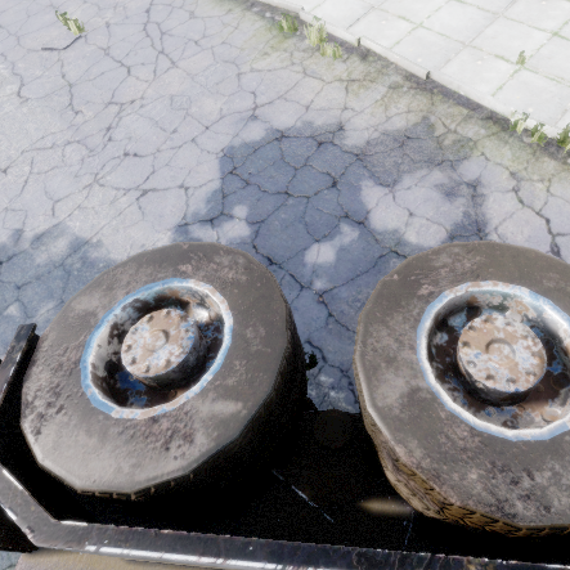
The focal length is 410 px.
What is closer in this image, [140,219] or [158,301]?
[158,301]

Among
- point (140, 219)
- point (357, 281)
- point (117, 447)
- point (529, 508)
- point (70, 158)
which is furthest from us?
point (70, 158)

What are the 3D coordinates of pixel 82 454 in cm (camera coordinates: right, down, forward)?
(-80, 67, 184)

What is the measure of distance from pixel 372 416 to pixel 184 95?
685 centimetres

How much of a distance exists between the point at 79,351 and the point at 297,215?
3.77 meters

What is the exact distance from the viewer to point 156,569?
7.07ft

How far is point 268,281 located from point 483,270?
109 cm

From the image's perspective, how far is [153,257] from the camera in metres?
2.41

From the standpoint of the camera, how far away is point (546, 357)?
1.68 meters

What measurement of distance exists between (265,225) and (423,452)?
4.27 m

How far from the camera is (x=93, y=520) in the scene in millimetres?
2279

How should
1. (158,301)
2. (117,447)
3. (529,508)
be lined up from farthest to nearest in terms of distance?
(158,301)
(117,447)
(529,508)

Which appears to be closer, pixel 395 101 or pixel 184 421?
pixel 184 421

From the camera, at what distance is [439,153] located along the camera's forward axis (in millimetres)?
5452

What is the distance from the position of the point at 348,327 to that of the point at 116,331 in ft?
9.59

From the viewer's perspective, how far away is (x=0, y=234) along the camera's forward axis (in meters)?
6.38

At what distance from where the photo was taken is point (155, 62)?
24.9 feet

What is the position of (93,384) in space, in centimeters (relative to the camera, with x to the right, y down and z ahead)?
(-85, 43, 203)

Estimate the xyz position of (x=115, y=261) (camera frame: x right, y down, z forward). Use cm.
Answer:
(-223, -35, 576)

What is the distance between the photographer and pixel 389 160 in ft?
18.3

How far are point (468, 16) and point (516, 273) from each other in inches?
274

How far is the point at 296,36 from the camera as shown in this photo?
717 cm

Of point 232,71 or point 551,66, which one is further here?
point 232,71
